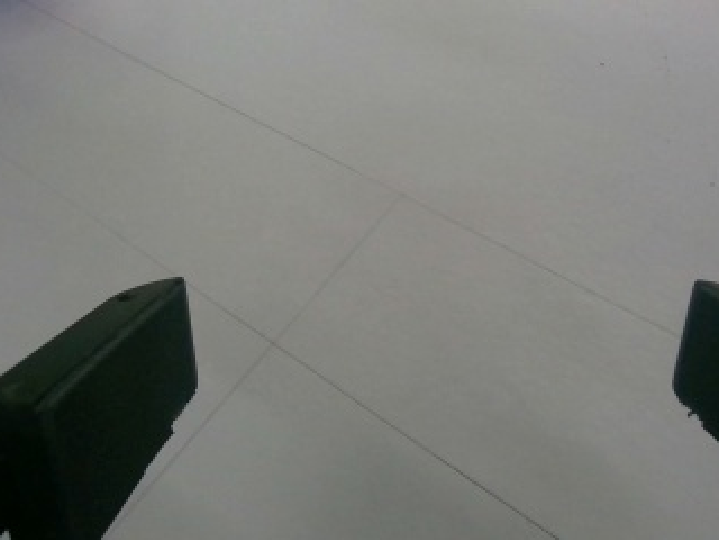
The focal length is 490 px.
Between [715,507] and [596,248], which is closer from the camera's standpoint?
[715,507]

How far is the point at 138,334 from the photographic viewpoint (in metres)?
0.075

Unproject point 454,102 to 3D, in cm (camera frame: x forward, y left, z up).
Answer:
(26.6, -5.3, 9.2)

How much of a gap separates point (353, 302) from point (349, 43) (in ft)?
0.586

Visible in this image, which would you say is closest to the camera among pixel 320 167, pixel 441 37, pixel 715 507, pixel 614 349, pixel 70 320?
pixel 715 507

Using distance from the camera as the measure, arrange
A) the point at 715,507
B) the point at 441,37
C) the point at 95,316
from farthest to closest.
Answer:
the point at 441,37 → the point at 715,507 → the point at 95,316

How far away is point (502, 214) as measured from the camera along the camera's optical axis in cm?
22.4

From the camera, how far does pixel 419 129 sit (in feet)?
0.841

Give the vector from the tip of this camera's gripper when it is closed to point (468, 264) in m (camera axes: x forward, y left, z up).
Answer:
(0.100, -0.032, 0.009)

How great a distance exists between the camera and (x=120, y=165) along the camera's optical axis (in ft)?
0.836

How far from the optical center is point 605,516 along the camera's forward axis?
0.158 meters

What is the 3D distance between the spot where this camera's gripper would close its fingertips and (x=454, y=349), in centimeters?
8.7

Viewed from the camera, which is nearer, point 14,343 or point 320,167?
point 14,343

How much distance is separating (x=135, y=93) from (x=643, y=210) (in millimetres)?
277

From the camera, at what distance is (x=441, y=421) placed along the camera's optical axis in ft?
0.584

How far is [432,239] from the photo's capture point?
22.0 cm

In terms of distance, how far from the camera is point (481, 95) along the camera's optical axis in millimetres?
267

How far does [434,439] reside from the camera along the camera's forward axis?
0.175m

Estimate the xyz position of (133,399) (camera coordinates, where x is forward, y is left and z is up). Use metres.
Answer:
(0.074, 0.033, -0.019)

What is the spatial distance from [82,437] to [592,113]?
0.272 metres

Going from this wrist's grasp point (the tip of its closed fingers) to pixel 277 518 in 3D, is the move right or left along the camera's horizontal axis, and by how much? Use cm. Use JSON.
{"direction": "left", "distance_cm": 4.3}

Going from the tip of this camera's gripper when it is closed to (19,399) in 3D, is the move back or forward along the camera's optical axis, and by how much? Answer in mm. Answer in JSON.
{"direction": "back", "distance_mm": 54}

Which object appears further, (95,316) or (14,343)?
(14,343)

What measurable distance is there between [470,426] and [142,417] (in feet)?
0.425

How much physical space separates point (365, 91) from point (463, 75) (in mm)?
58

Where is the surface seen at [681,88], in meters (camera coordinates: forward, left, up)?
(0.262, -0.181, 0.102)

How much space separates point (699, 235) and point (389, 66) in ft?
0.611
